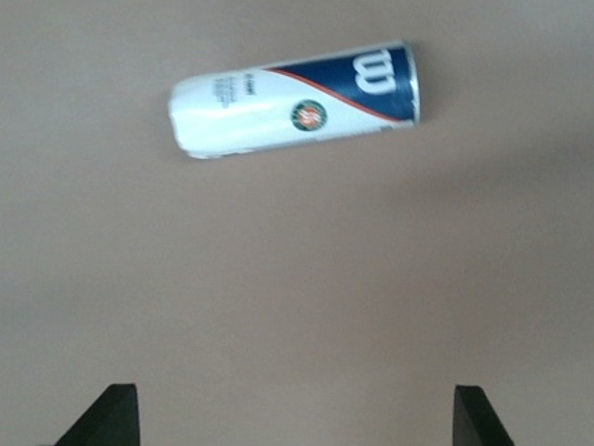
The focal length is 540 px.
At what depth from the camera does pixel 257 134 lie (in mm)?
458

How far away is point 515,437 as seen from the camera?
59.6cm

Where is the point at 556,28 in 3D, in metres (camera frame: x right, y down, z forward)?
(0.240, -0.181, 0.477)

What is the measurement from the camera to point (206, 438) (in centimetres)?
62.6

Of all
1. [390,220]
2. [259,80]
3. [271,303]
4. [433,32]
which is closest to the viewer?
[259,80]

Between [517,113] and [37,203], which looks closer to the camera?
[517,113]

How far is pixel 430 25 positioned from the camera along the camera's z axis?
486mm

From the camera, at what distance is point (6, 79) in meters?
0.53

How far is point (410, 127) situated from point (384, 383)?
0.922 feet

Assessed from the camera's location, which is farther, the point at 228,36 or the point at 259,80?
the point at 228,36

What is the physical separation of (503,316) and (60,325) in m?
0.48

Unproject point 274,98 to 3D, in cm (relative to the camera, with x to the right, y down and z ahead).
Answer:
(-1.8, -10.3, 44.5)

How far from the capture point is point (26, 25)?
0.52 m

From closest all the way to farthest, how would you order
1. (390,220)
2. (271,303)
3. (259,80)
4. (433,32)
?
(259,80), (433,32), (390,220), (271,303)

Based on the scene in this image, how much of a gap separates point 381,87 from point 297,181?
0.14m

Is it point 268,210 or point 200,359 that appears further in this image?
point 200,359

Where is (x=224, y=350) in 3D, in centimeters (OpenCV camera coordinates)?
(-7.8, 13.9, 59.3)

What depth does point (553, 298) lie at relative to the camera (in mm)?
548

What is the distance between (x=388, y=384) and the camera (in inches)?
23.23

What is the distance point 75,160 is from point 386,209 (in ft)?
1.03

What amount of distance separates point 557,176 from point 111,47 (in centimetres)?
45.0

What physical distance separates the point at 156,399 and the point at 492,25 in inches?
20.82

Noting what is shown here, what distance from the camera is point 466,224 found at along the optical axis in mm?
534
